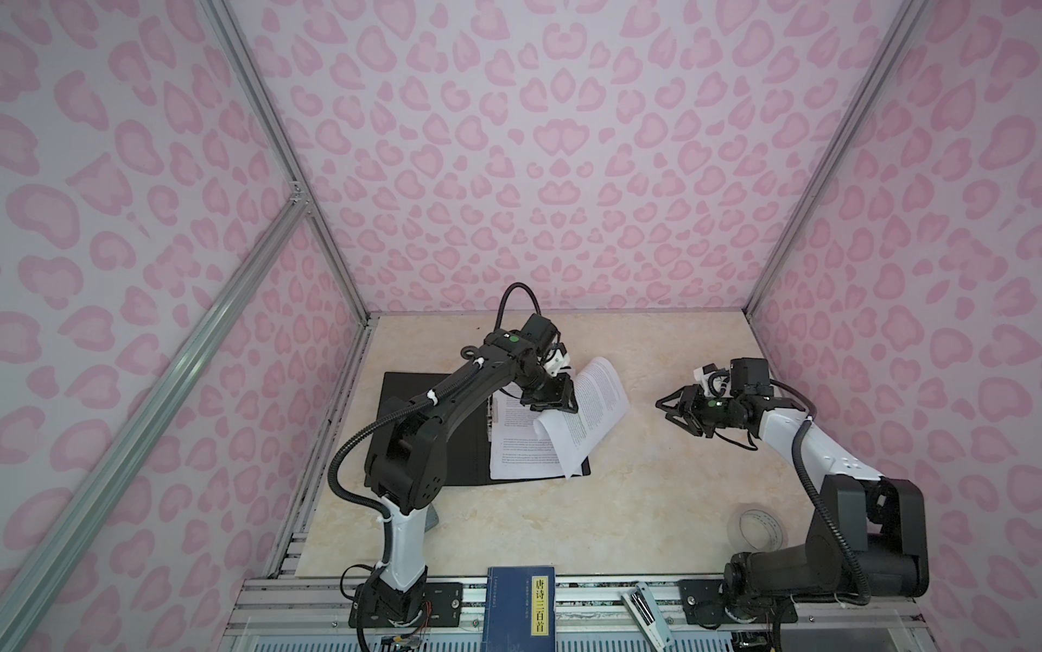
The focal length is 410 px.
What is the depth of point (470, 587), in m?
0.778
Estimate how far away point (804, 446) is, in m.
0.543
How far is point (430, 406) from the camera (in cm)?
53.0
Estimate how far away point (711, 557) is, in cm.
81.1
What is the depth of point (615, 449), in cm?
94.9
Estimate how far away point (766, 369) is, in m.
0.717
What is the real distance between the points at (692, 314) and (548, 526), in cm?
76.4
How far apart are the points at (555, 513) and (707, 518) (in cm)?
32.1
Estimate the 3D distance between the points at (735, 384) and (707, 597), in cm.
39.9
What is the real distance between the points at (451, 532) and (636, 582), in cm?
37.6
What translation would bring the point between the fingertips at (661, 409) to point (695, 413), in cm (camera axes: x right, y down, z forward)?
3.5, -0.8, -10.0
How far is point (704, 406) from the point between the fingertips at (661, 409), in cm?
11.3
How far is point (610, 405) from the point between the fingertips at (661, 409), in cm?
12.0
